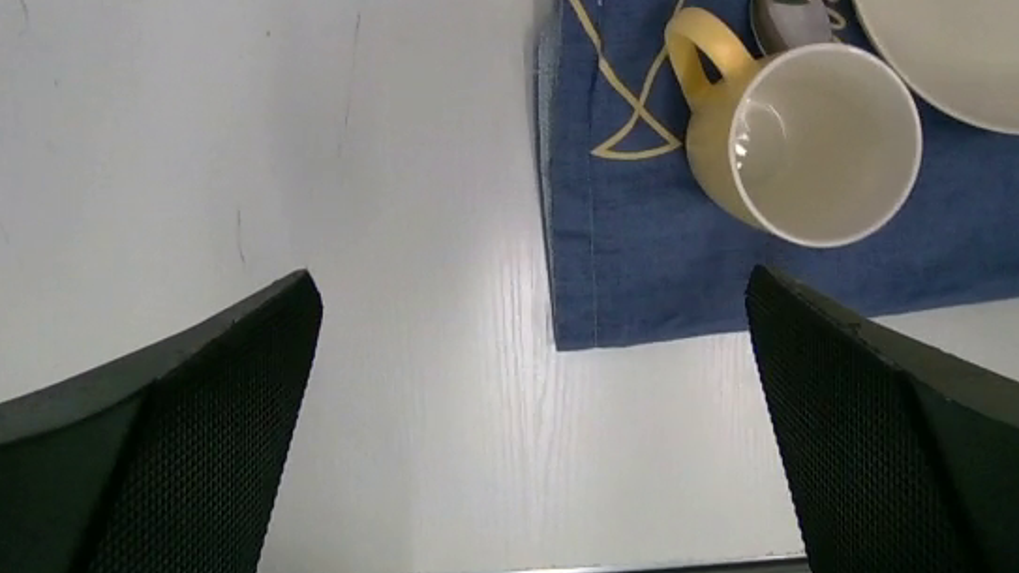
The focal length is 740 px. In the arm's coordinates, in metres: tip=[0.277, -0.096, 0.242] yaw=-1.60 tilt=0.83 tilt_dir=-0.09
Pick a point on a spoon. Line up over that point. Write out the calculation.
Spoon: at (789, 17)
Spot straight below the gripper: (508, 202)
Gap right in the image ≈ 0.143 m
Gap up in the image ≈ 0.093 m
Image right, in the arm's axes = (cos(yaw), sin(yaw)) = (cos(-1.60), sin(-1.60)) = (-0.029, -1.000)
Image up, in the arm's axes = (-sin(yaw), cos(yaw)) = (1.000, -0.029)
Move = gap right · image right + gap up · image up = 0.143 · (-0.029, -1.000) + 0.093 · (1.000, -0.029) = (0.089, -0.146) m
Target = tip + move = (0.277, -0.096) + (0.089, -0.146) = (0.366, -0.242) m
Distance to move = √(0.089² + (-0.146)²) = 0.171 m
Lined up already (within 0.02 m)? 0.171 ≥ 0.02, so no
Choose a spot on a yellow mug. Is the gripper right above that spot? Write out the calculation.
Yellow mug: at (806, 132)
Spot straight below the gripper: (508, 202)
Gap right in the image ≈ 0.142 m
Gap up in the image ≈ 0.034 m
Image right, in the arm's axes = (cos(yaw), sin(yaw)) = (cos(-1.60), sin(-1.60)) = (-0.029, -1.000)
Image up, in the arm's axes = (-sin(yaw), cos(yaw)) = (1.000, -0.029)
Move = gap right · image right + gap up · image up = 0.142 · (-0.029, -1.000) + 0.034 · (1.000, -0.029) = (0.030, -0.143) m
Target = tip + move = (0.277, -0.096) + (0.030, -0.143) = (0.307, -0.239) m
Distance to move = √(0.030² + (-0.143)²) = 0.146 m
Lined up (within 0.02 m)? 0.146 ≥ 0.02, so no
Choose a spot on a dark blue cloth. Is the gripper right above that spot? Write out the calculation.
Dark blue cloth: at (1010, 216)
Spot straight below the gripper: (508, 202)
Gap right in the image ≈ 0.273 m
Gap up in the image ≈ -0.011 m
Image right, in the arm's axes = (cos(yaw), sin(yaw)) = (cos(-1.60), sin(-1.60)) = (-0.029, -1.000)
Image up, in the arm's axes = (-sin(yaw), cos(yaw)) = (1.000, -0.029)
Move = gap right · image right + gap up · image up = 0.273 · (-0.029, -1.000) + (-0.011) · (1.000, -0.029) = (-0.019, -0.273) m
Target = tip + move = (0.277, -0.096) + (-0.019, -0.273) = (0.258, -0.369) m
Distance to move = √((-0.019)² + (-0.273)²) = 0.274 m
Lined up (within 0.02 m)? 0.274 ≥ 0.02, so no
